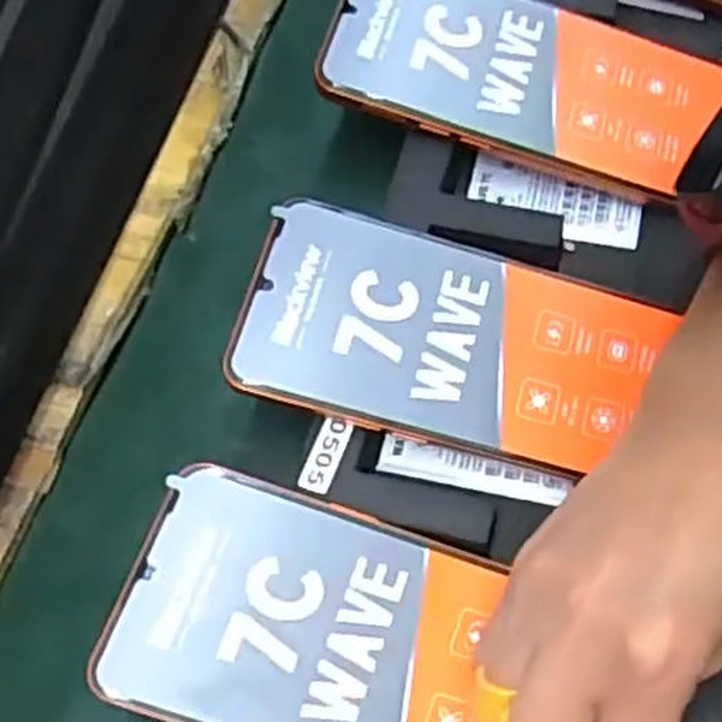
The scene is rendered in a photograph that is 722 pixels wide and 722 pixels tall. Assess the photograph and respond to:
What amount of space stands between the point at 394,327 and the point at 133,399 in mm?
114

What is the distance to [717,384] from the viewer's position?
0.253 metres

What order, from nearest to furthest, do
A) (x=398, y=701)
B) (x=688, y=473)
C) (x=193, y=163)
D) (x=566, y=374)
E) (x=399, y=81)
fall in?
1. (x=688, y=473)
2. (x=398, y=701)
3. (x=566, y=374)
4. (x=399, y=81)
5. (x=193, y=163)

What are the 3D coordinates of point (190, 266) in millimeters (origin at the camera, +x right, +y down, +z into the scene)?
(-67, -38, 398)

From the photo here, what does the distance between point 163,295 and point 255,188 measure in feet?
0.197

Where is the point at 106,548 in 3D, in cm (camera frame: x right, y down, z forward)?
(-8.9, 6.9, 35.0)

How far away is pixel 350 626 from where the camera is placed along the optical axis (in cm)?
28.6

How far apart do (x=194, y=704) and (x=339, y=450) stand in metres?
0.091

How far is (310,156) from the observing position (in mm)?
407

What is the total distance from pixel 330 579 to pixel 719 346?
142 millimetres

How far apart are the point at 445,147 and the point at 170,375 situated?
0.141 m

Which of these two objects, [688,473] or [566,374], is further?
[566,374]

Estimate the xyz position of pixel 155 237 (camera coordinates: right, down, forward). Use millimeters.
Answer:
(-81, -50, 397)

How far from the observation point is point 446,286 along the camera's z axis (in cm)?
33.1

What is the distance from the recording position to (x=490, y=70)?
1.204 ft

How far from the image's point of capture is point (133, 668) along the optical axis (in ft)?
0.919

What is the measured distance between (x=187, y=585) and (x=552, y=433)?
5.07 inches

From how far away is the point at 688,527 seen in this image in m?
0.235

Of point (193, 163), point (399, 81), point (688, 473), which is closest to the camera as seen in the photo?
point (688, 473)

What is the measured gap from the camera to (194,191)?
40.7 cm

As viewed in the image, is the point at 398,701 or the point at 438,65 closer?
the point at 398,701

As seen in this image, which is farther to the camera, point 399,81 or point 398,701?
point 399,81

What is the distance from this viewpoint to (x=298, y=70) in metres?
0.425
